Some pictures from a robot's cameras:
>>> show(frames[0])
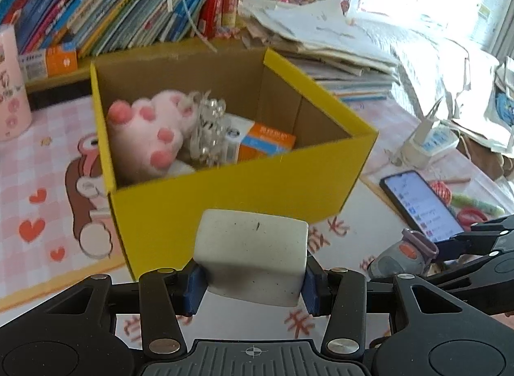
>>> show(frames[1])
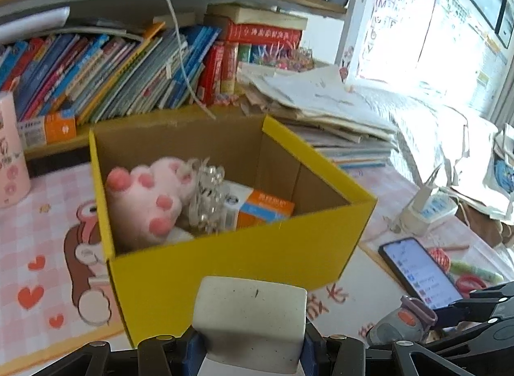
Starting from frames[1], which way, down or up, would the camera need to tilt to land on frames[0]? down
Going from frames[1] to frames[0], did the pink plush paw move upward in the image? yes
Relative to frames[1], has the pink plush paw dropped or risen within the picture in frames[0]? risen
